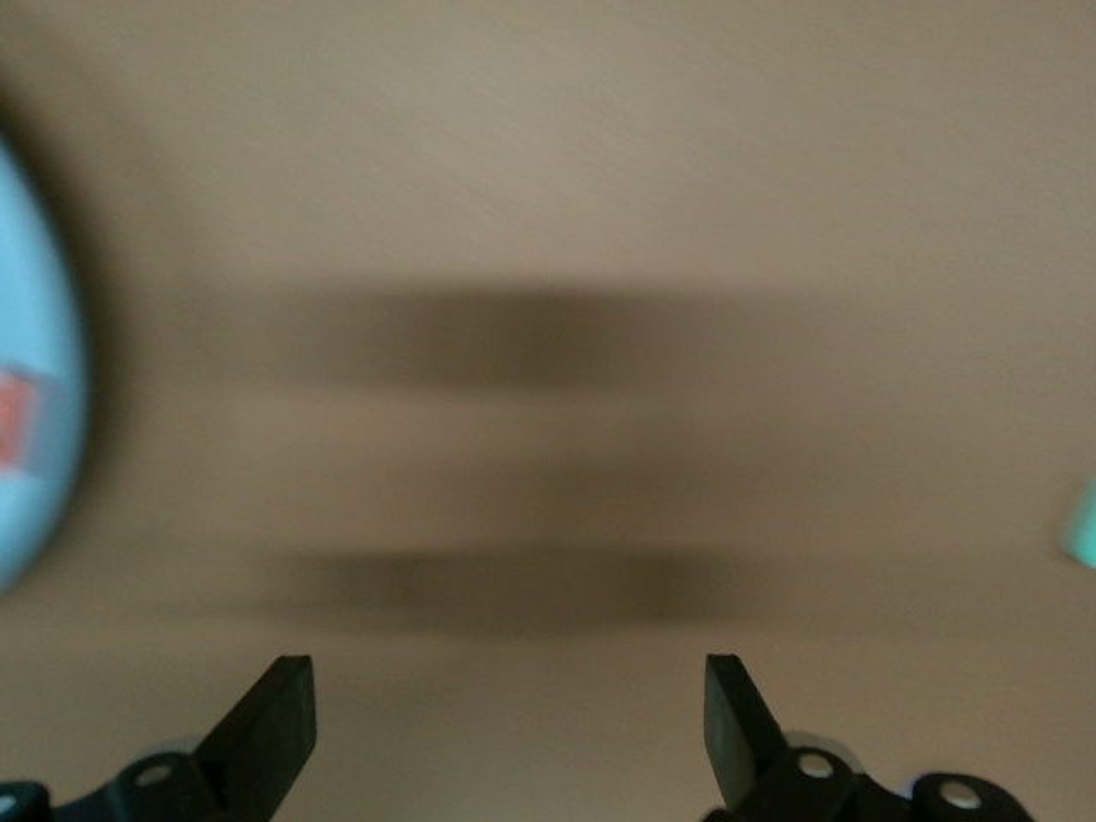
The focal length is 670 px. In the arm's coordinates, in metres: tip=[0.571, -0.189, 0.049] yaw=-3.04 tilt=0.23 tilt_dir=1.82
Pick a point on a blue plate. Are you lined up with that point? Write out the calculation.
Blue plate: at (43, 360)
Where the gripper would land: (515, 554)
Offset right in the image ≈ -0.126 m
Offset up in the image ≈ 0.073 m
Image right, in the arm's axes = (cos(yaw), sin(yaw)) = (cos(-3.04), sin(-3.04)) = (-0.995, -0.101)
Image up, in the arm's axes = (-sin(yaw), cos(yaw)) = (0.101, -0.995)
Move = offset right × image right + offset up × image up = -0.126 × (-0.995, -0.101) + 0.073 × (0.101, -0.995) = (0.133, -0.060) m
Target = tip + move = (0.571, -0.189) + (0.133, -0.060) = (0.704, -0.249) m
Distance to move = √(0.133² + (-0.060)²) = 0.146 m
Lined up (within 0.02 m)? 0.146 ≥ 0.02, so no
